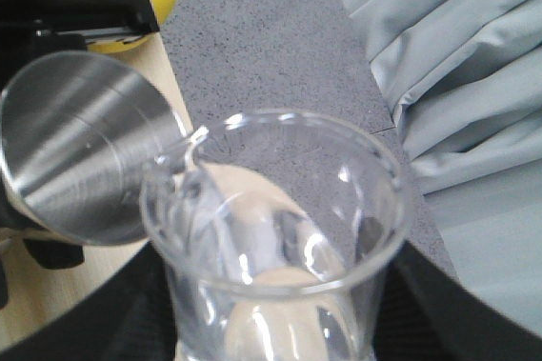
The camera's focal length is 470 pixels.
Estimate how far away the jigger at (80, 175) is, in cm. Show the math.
True size ≈ 4.5 cm
Opposite edges: (71, 242), (99, 54)
Apparent size = √((99 - 71)² + (242 - 54)²) = 190 px
Distance from the camera = focal length · true size / apparent size = 470 · 4.5 / 190 = 11.1 cm
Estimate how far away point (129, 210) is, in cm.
11.8
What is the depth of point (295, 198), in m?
0.112
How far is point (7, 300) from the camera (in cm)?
12.7
